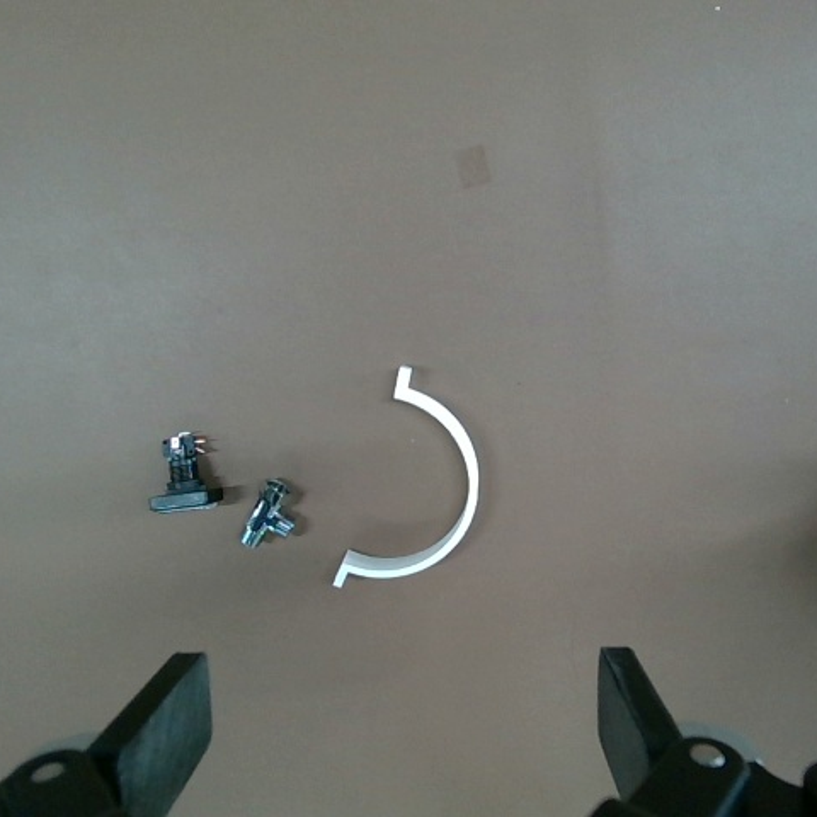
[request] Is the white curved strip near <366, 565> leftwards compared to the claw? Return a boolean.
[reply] true
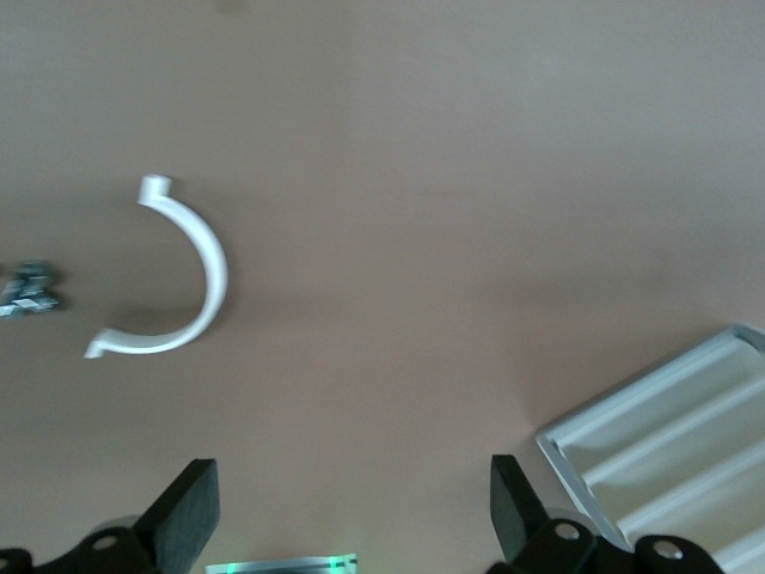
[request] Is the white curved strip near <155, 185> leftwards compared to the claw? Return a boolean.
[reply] true
